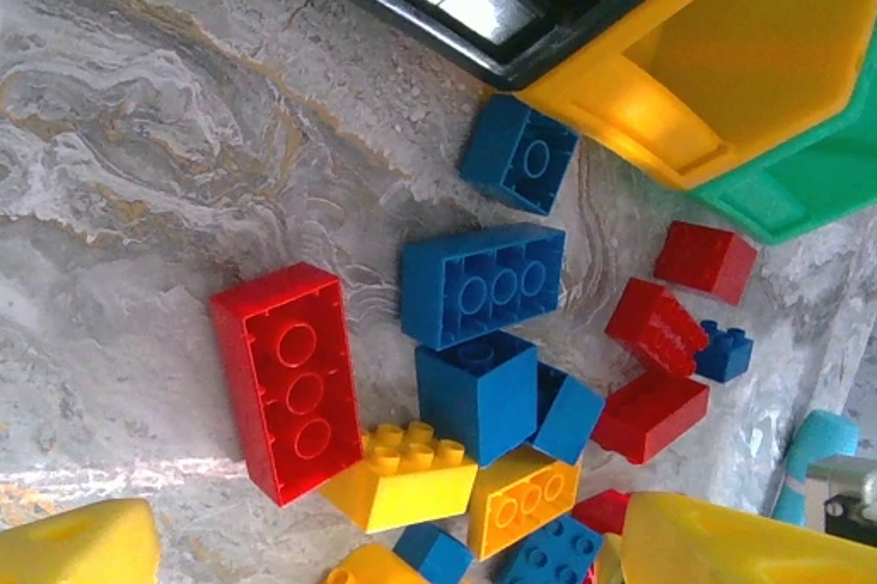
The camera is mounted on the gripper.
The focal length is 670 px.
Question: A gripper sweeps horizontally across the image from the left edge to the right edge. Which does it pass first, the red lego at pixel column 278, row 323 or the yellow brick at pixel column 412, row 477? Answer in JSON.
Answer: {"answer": "the red lego"}

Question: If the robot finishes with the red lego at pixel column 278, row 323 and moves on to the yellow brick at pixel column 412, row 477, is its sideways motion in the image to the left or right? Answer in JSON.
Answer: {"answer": "right"}

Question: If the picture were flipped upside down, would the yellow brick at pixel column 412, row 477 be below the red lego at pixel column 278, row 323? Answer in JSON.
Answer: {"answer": "no"}

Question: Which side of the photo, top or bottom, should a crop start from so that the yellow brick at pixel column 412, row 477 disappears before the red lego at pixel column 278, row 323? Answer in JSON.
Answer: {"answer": "bottom"}

